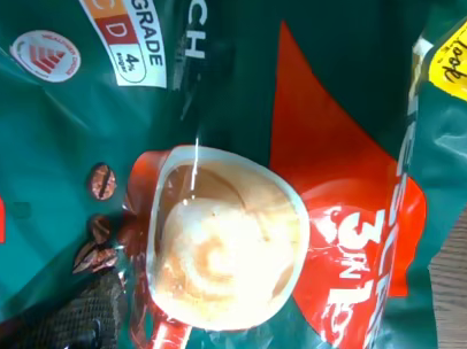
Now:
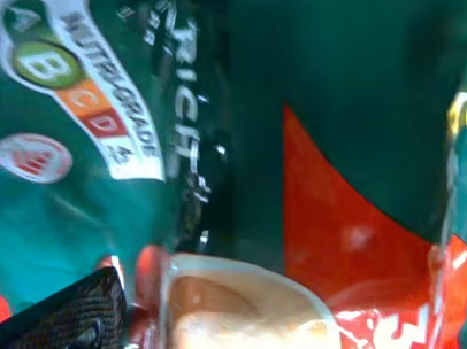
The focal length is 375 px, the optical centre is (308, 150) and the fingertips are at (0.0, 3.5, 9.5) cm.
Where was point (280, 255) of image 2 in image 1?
[266, 155]
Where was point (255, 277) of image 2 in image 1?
[245, 168]
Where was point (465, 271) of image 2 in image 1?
[417, 213]
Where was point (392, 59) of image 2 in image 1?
out of view
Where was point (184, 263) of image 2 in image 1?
[183, 153]
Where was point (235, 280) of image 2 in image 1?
[226, 170]
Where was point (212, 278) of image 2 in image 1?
[207, 167]
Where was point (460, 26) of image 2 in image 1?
out of view
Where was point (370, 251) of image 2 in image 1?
[342, 156]
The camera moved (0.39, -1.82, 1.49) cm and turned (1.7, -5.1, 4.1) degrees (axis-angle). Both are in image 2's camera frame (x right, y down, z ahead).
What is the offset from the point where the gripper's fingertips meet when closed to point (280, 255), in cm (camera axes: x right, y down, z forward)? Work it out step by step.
Match in image 1: (266, 155)
Lens distortion: small
Without the rotation = (266, 155) rotated by (-1.7, 5.1, -4.1) degrees = (300, 168)
Parallax in y = 168 - 255 = -87 px
Pixels from centre = 168 - 150 = 18 px
Depth = (focal length * move down - pixels from centre * move ahead) / parallax = (375 * (-1.82) - 18 * 1.49) / (-87) = (-682.5 - 26.82) / (-87) = -709.32 / (-87) = 8.2 cm
Right of the camera = (x - centre x) * depth / focal length = (280 - 308) * 8.2 / 375 = -0.6 cm
Down from the camera = (y - centre y) * depth / focal length = (255 - 150) * 8.2 / 375 = 2.3 cm
From the fingertips = (right, down, depth) - fingertips = (-0.6, 2.3, 8.2) - (0.0, 3.5, 9.5) = (-0.6, -1.2, -1.3) cm
Is that point where the fingertips would close? maybe
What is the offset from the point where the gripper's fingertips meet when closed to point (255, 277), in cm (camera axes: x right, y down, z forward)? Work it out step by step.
Match in image 1: (245, 168)
Lens distortion: small
Without the rotation = (245, 168) rotated by (-1.7, 5.1, -4.1) degrees = (281, 182)
Parallax in y = 182 - 277 = -95 px
Pixels from centre = 182 - 150 = 32 px
Depth = (focal length * move down - pixels from centre * move ahead) / parallax = (375 * (-1.82) - 32 * 1.49) / (-95) = (-682.5 - 47.68) / (-95) = -730.18 / (-95) = 7.7 cm
Right of the camera = (x - centre x) * depth / focal length = (255 - 308) * 7.7 / 375 = -1.1 cm
Down from the camera = (y - centre y) * depth / focal length = (277 - 150) * 7.7 / 375 = 2.6 cm
From the fingertips = (right, down, depth) - fingertips = (-1.1, 2.6, 7.7) - (0.0, 3.5, 9.5) = (-1.1, -0.9, -1.8) cm
Is that point where the fingertips would close? maybe
